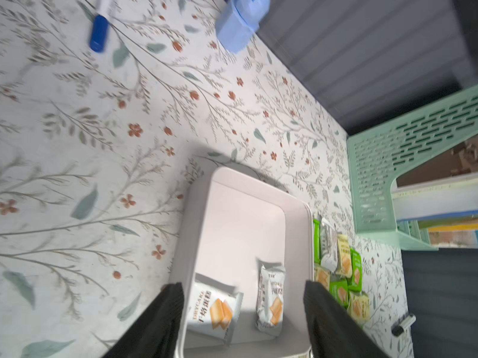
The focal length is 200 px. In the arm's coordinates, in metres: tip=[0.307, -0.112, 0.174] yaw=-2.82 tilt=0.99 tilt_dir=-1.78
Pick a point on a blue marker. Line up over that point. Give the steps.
Blue marker: pixel (100, 21)
Where the gripper would land: (150, 272)
Offset right in the image ≈ -0.094 m
Offset up in the image ≈ 0.250 m
Image right, in the arm's axes = (cos(yaw), sin(yaw)) = (cos(-2.82), sin(-2.82)) = (-0.949, -0.316)
Image up, in the arm's axes = (-sin(yaw), cos(yaw)) = (0.316, -0.949)
Move = offset right × image right + offset up × image up = -0.094 × (-0.949, -0.316) + 0.250 × (0.316, -0.949) = (0.168, -0.208) m
New position = tip + move = (0.307, -0.112) + (0.168, -0.208) = (0.475, -0.320) m
Length of the move = √(0.168² + (-0.208)²) = 0.267 m
Lined up before moving (within 0.02 m)? 0.267 ≥ 0.02, so no
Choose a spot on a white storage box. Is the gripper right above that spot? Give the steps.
White storage box: pixel (246, 223)
Where the gripper would land: (150, 272)
Offset right in the image ≈ 0.127 m
Offset up in the image ≈ 0.058 m
Image right, in the arm's axes = (cos(yaw), sin(yaw)) = (cos(-2.82), sin(-2.82)) = (-0.949, -0.316)
Image up, in the arm's axes = (-sin(yaw), cos(yaw)) = (0.316, -0.949)
Move = offset right × image right + offset up × image up = 0.127 × (-0.949, -0.316) + 0.058 × (0.316, -0.949) = (-0.102, -0.095) m
New position = tip + move = (0.307, -0.112) + (-0.102, -0.095) = (0.205, -0.207) m
Length of the move = √((-0.102)² + (-0.095)²) = 0.139 m
Lined up (within 0.02 m)? 0.139 ≥ 0.02, so no
